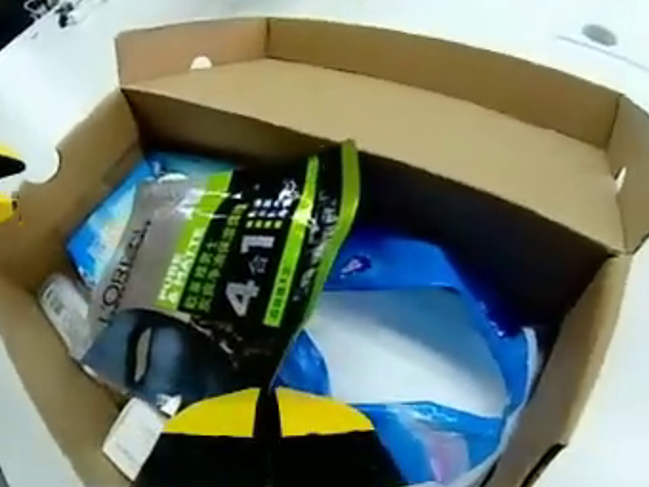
Input: What depth does the camera see the surface at column 455, row 207 at (centimetres)? Roughly is fine. Answer in a sentence.
Output: The distance between the lens and the surface at column 455, row 207 is 14 centimetres.
Input: How far does the surface at column 243, row 94 sit from the surface at column 146, row 275 (centimetres)? Roughly is fine. Answer in a sentence.
Output: A string stretched from the surface at column 146, row 275 to the surface at column 243, row 94 would measure 12 centimetres.
Input: Quick one: depth of the surface at column 518, row 277 (centimetres)? Roughly is fine. Answer in a sentence.
Output: The camera is separated from the surface at column 518, row 277 by 14 centimetres.
Input: What's the depth of the surface at column 426, row 201 in this frame (centimetres)? Roughly is fine. Answer in a sentence.
Output: Along the camera's viewing axis, the surface at column 426, row 201 is 15 centimetres out.
Input: Order the surface at column 344, row 146 and the surface at column 483, row 409 by distance to the camera: which is closest? Answer in a sentence.
Output: Of the two, the surface at column 344, row 146 and the surface at column 483, row 409, the one nearest the camera is the surface at column 483, row 409.
Input: The surface at column 146, row 275 and the surface at column 243, row 94: how much farther off is the second one (centimetres)? Roughly is fine. Answer in a sentence.
Output: Measured from the camera, the surface at column 243, row 94 sits behind the surface at column 146, row 275 by 4 centimetres.
